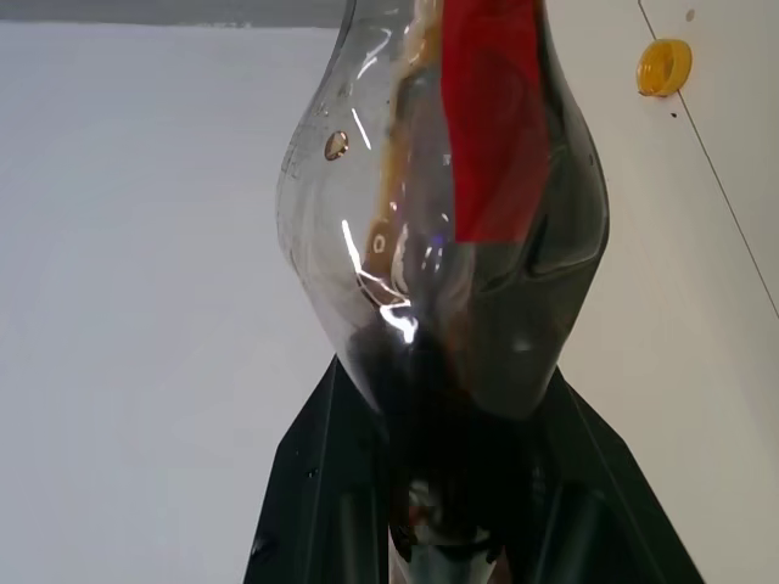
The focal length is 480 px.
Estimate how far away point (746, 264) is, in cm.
24.2
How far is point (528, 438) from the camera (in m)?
0.068
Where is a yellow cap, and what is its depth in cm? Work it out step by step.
Position in the image: (666, 60)
Opposite edges: (664, 39), (664, 95)
Size in the image = 95 - 39 = 56 px
Actual size ~ 3.3 cm
Distance = focal length * actual size / size in the image = 480 * 3.3 / 56 = 28.3 cm
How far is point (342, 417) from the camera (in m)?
0.067
